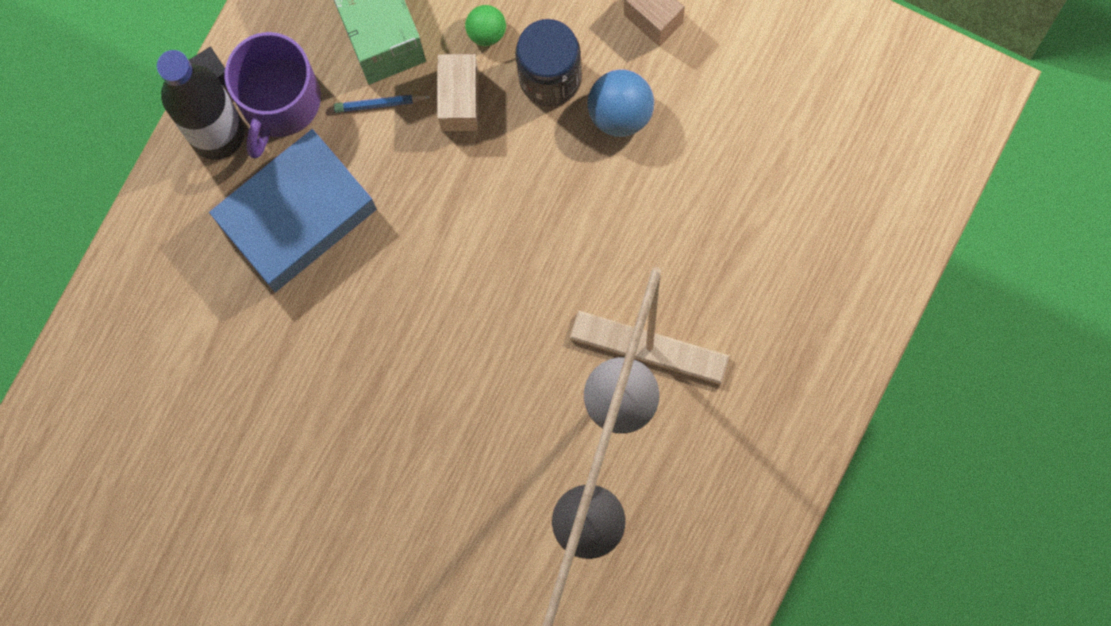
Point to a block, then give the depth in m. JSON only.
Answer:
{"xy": [458, 92], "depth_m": 2.249}

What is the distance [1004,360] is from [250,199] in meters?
1.249

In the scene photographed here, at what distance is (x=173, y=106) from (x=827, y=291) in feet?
2.231

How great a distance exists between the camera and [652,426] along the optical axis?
2230 millimetres

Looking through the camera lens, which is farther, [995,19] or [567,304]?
[995,19]

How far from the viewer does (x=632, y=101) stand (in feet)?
7.307

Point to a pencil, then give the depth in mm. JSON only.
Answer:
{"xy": [377, 102], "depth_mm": 2292}

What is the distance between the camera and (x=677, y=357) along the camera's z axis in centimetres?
223.0

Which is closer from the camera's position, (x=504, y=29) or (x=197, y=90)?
(x=197, y=90)

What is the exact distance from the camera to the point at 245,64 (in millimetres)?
2278

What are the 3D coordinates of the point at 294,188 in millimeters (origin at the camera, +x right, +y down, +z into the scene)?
(-264, -126, 2239)

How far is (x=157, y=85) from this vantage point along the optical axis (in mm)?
3161

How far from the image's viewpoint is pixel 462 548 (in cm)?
221.1

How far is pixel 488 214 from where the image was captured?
227.6cm

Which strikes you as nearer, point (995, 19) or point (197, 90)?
point (197, 90)

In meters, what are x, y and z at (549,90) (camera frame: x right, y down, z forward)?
(-0.006, -0.224, 2.236)

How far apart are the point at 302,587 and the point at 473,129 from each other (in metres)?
0.499

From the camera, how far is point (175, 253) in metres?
2.277

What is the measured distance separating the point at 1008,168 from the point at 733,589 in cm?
112.4
